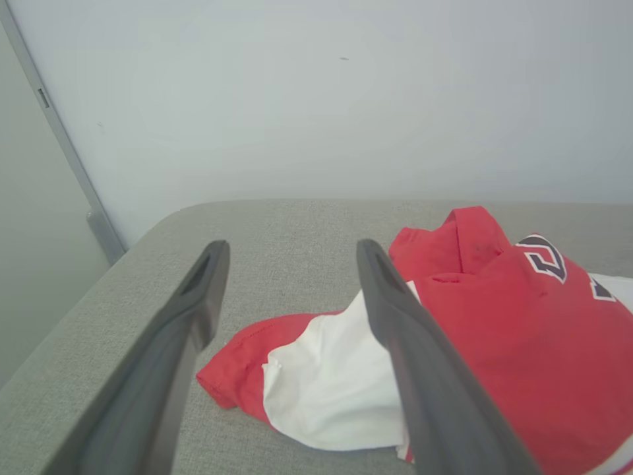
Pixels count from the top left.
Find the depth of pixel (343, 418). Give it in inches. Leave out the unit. 7.9
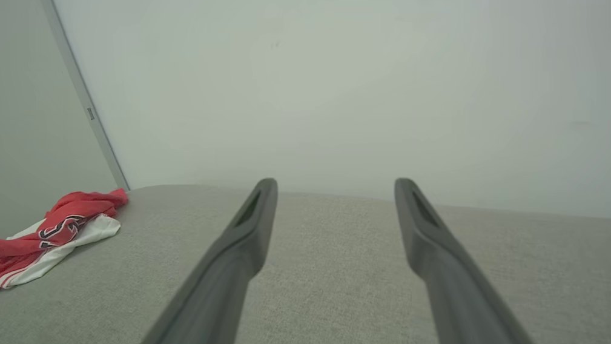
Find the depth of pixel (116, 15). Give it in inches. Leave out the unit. 31.1
